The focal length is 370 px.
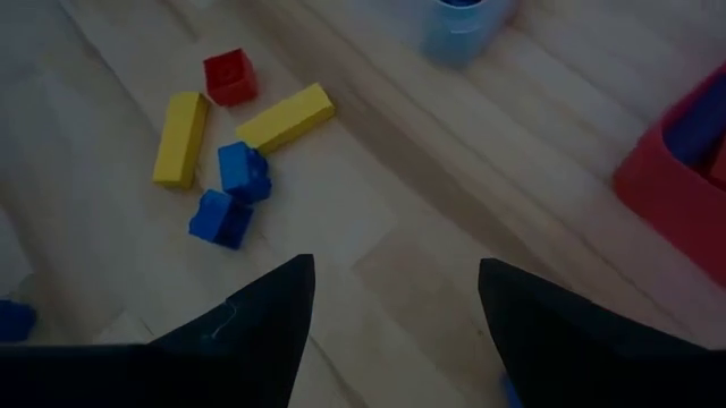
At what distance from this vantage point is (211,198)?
0.778 ft

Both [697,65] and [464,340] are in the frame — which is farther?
[697,65]

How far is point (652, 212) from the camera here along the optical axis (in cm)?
21.1

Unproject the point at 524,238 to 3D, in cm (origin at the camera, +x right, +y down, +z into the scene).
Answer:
(9.9, 2.1, 23.1)

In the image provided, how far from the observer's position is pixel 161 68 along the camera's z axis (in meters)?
0.317

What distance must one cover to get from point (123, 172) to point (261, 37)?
15.8 cm

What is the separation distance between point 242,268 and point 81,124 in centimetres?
20.4

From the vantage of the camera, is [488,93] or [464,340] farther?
[488,93]

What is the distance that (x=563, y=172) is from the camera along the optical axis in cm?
23.9

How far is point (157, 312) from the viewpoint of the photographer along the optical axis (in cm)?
25.5

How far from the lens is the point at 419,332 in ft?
0.739

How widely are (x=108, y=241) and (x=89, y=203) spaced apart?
4.0 centimetres

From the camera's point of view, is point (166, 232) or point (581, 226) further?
point (166, 232)

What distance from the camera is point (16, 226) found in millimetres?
294

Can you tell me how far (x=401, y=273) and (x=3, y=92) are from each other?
399mm

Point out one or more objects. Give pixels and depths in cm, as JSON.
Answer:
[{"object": "red cube", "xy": [230, 77], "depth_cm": 27.8}]

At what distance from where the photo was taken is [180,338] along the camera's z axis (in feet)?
0.198

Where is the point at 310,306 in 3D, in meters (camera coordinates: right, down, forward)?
(-0.015, 0.028, 0.101)
